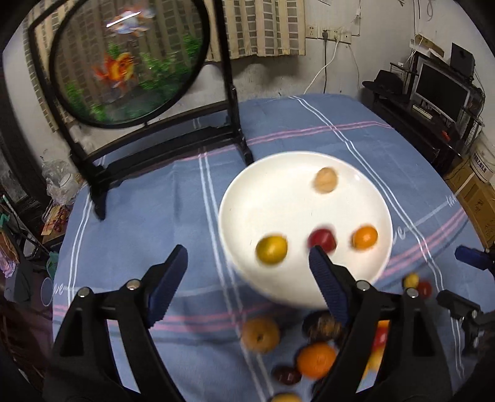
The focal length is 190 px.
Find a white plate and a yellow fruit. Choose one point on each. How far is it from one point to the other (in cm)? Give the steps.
White plate: pixel (272, 197), depth: about 30.2 cm
Yellow fruit: pixel (272, 247), depth: about 21.3 cm
Offset across the image: about 5.9 cm
Depth offset = 30.2 - 21.3 = 8.9 cm
Total distance = sqrt(offset across the image^2 + depth offset^2) = sqrt(5.9^2 + 8.9^2) = 10.7 cm
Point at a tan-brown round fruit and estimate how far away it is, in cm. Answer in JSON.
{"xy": [325, 182], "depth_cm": 28.4}
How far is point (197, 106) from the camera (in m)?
0.942
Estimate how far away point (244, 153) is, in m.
0.361
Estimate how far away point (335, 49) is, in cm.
77.6
